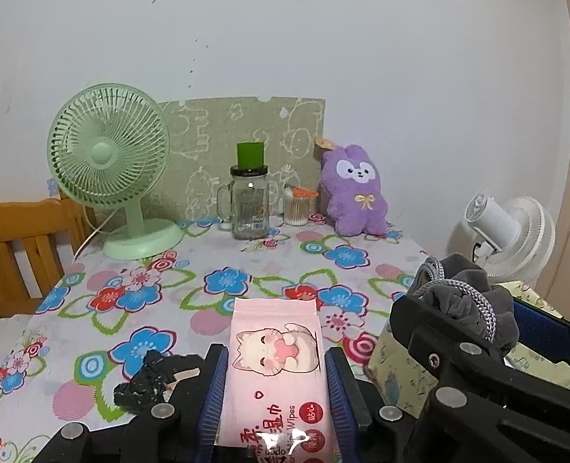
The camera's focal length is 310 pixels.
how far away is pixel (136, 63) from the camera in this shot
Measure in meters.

0.556 m.

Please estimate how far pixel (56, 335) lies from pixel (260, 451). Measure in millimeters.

390 mm.

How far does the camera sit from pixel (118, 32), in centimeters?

51.5 cm.

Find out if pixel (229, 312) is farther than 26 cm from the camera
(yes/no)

Yes.

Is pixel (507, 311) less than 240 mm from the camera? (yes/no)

Yes.

